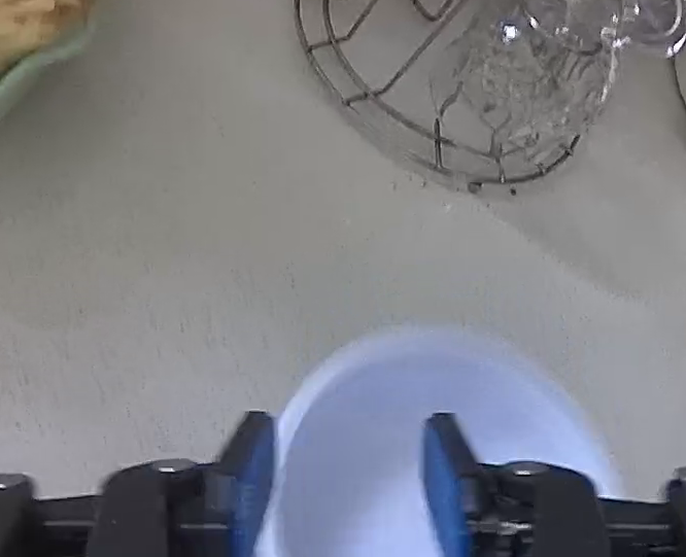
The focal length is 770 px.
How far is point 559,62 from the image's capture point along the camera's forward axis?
29.3 centimetres

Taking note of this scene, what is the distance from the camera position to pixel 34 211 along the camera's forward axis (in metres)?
0.28

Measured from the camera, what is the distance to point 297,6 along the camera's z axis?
368mm

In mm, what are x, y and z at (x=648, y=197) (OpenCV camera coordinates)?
(174, -46, 414)

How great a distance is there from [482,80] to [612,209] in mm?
136

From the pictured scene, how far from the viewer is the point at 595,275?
0.37 m

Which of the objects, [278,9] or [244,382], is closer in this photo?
[244,382]

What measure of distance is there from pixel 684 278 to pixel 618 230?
0.165ft

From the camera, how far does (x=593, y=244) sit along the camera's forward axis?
0.38 meters

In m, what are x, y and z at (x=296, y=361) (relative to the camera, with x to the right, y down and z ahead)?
(-0.018, 0.032, 0.299)

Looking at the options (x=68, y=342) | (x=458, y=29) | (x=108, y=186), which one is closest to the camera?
(x=68, y=342)

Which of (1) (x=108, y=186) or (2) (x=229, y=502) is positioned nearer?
(2) (x=229, y=502)

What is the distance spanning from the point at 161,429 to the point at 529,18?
0.21 meters

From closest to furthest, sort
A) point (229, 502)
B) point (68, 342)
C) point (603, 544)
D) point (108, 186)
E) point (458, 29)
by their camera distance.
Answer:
point (603, 544) → point (229, 502) → point (68, 342) → point (108, 186) → point (458, 29)

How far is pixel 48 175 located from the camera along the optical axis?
11.40 inches

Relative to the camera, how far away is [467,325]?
1.098 feet

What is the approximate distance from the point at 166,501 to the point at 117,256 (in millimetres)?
206

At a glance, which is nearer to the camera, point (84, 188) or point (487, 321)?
point (84, 188)

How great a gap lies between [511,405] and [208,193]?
6.21 inches

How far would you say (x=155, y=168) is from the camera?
30.9 cm

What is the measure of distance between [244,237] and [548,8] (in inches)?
5.98

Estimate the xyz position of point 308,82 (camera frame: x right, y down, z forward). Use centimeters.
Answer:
(-1.6, -9.2, 35.6)

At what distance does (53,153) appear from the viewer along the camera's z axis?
29.4cm
